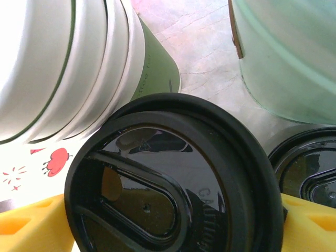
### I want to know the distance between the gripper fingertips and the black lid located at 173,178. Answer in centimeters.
2.6 cm

